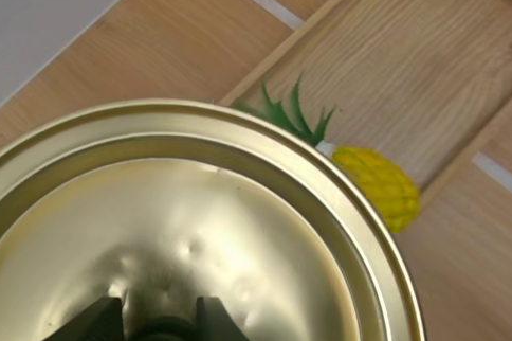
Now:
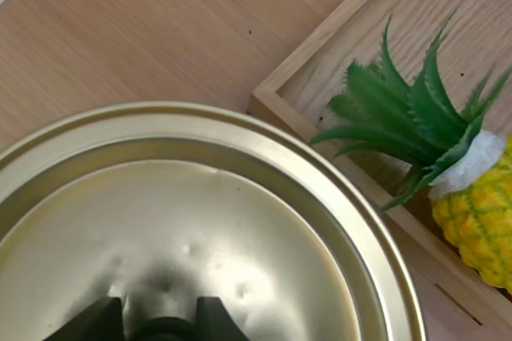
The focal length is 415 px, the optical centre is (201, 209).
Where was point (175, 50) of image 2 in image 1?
[153, 96]
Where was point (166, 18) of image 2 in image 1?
[148, 76]
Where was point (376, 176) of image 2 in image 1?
hidden
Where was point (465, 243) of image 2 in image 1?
hidden
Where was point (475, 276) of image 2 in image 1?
hidden
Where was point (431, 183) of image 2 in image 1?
hidden
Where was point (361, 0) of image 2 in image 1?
[269, 63]
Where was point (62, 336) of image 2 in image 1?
on the gripper
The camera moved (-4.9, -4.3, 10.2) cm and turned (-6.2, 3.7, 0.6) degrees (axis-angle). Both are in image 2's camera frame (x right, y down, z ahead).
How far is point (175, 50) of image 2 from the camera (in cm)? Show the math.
Same point in image 1: (153, 96)
Lens distortion: small
Corrected for the turn = (153, 96) rotated by (6.2, -3.7, -0.6) degrees = (122, 45)
Shift in x = 122 − 175 = -53 px
Pixels from centre = 122 − 201 = -79 px
Depth = (focal length × move right − pixels from centre × move ahead) ÷ shift = (415 × (-4.9) − (-79) × 10.2) ÷ (-53) = (-2033.5 − (-805.8)) ÷ (-53) = -1227.7 ÷ (-53) = 23.2 cm
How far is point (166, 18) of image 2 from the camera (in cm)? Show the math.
Same point in image 1: (148, 76)
Lens distortion: small
Corrected for the turn = (148, 76) rotated by (6.2, -3.7, -0.6) degrees = (116, 23)
Shift in x = 116 − 166 = -50 px
Pixels from centre = 116 − 201 = -85 px
Depth = (focal length × move right − pixels from centre × move ahead) ÷ shift = (415 × (-4.9) − (-85) × 10.2) ÷ (-50) = (-2033.5 − (-867)) ÷ (-50) = -1166.5 ÷ (-50) = 23.3 cm
